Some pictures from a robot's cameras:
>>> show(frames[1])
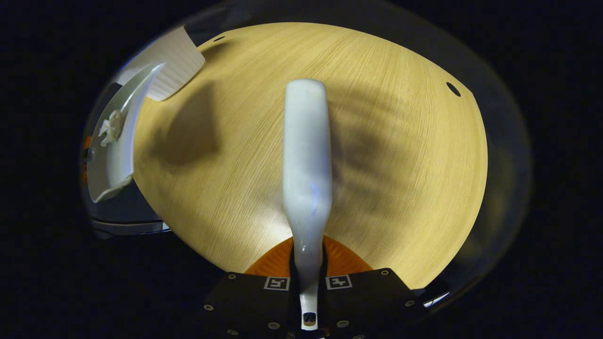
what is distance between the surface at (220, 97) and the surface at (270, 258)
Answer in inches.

9.2 inches

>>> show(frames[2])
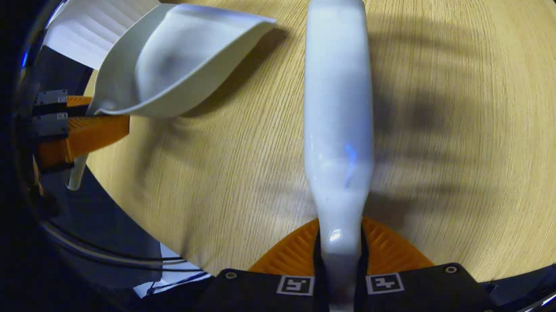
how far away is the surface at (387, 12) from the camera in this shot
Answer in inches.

5.5 inches

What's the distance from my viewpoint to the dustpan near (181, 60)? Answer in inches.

8.5 inches

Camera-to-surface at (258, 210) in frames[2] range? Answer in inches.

7.2 inches

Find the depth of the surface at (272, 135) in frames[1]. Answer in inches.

6.5 inches

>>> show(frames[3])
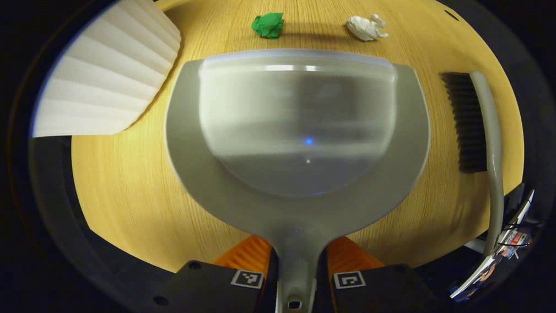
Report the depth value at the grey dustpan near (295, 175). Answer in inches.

5.8 inches

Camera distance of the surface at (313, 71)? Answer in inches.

5.0 inches

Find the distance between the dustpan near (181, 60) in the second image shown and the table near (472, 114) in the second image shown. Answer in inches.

11.9 inches

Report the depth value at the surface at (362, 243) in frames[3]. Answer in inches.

5.9 inches

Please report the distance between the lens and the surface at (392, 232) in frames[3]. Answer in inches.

5.8 inches

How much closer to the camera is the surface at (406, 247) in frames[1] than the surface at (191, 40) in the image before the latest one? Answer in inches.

2.6 inches

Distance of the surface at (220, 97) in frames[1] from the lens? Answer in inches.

6.7 inches

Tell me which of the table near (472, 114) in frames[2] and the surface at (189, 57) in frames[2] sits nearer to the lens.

the table near (472, 114) in frames[2]

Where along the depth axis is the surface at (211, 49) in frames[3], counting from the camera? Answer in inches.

5.8 inches

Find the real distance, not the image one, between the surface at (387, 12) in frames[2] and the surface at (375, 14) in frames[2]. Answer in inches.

0.5 inches

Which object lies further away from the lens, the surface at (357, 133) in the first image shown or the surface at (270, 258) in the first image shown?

the surface at (357, 133) in the first image shown

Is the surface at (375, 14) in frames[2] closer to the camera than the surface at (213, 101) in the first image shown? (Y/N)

Y

